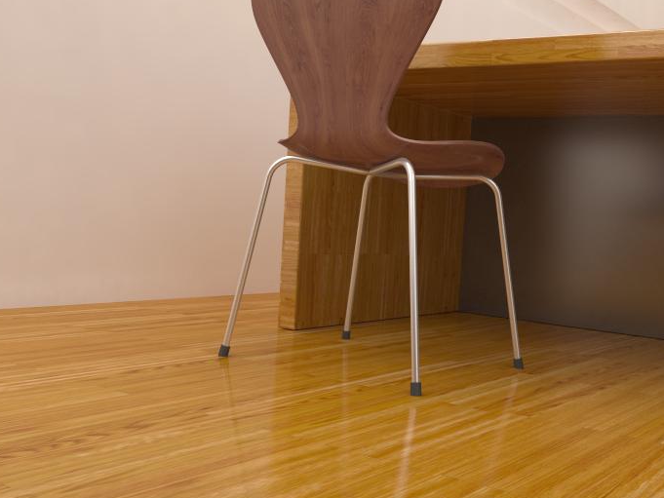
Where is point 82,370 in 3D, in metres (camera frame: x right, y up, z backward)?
(-0.38, -0.19, -1.36)

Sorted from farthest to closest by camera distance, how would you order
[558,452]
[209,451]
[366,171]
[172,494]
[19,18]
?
[19,18] > [366,171] > [558,452] > [209,451] > [172,494]

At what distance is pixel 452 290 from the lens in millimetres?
2448

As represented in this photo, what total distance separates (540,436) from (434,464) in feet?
0.70

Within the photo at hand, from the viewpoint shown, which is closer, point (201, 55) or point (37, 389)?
point (37, 389)

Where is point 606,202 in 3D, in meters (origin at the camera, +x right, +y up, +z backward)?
(0.71, 0.12, -2.21)

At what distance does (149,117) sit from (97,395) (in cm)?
123

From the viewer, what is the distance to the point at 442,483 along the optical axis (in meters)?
0.88

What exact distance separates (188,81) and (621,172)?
117cm

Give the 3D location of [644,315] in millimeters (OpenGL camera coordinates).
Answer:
(793, -168, -2145)

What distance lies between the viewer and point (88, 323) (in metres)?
1.86

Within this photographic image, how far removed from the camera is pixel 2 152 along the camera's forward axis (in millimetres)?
1983

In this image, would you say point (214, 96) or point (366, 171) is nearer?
point (366, 171)

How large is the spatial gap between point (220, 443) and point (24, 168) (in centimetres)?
125

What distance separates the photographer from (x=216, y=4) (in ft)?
8.04

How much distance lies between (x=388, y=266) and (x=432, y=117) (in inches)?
16.7

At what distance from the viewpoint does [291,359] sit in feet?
5.11

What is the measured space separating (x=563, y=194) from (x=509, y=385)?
0.99 meters

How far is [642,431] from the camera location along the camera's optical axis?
1.14 metres

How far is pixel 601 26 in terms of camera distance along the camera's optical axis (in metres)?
5.17

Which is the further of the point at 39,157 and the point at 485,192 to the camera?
the point at 485,192

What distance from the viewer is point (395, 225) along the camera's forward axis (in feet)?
7.19

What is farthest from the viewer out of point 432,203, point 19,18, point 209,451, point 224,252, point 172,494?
point 224,252
